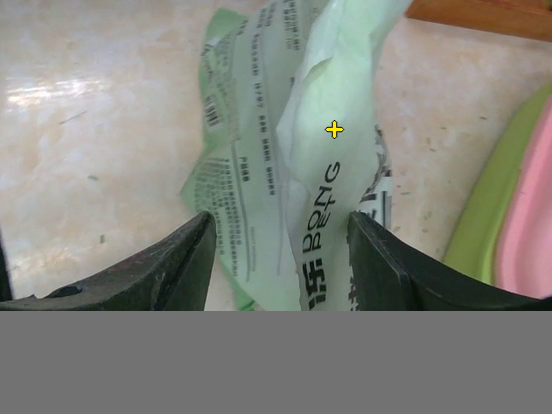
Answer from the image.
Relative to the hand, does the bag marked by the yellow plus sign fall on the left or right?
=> right
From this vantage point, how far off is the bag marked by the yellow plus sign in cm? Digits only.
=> 12.2
